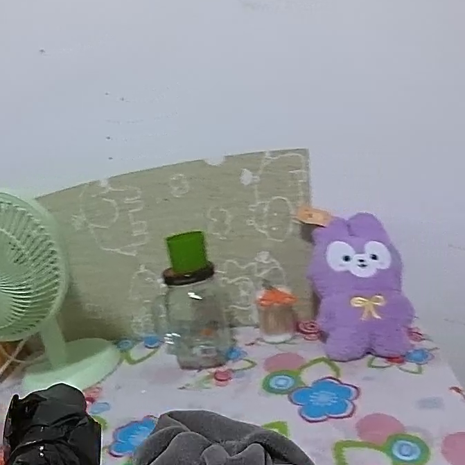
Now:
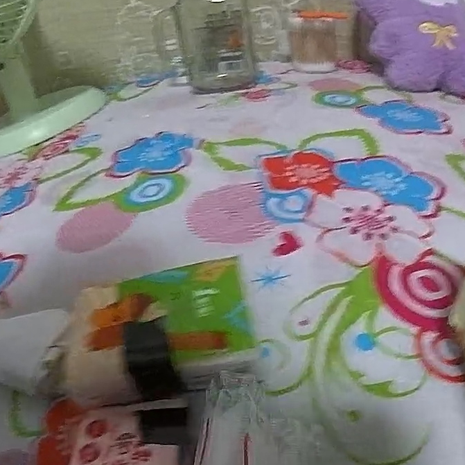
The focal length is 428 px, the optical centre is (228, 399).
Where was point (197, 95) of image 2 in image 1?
[182, 371]
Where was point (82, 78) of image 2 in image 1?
[105, 328]
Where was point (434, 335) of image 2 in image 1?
out of view
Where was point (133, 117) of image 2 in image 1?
[134, 390]
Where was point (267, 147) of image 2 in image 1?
hidden
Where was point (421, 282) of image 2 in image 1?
out of view
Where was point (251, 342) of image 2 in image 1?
out of view
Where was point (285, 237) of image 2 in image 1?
out of view
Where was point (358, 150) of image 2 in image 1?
hidden
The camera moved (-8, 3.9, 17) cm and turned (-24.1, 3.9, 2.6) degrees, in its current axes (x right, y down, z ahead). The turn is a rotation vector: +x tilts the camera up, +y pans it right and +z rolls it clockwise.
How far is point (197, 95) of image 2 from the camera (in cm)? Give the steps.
Match in image 1: (182, 371)
Lens distortion: too large to triangulate
Depth ~ 36.6 cm
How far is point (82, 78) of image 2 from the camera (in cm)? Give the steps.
Match in image 1: (105, 328)
Lens distortion: too large to triangulate
Depth ~ 44.4 cm
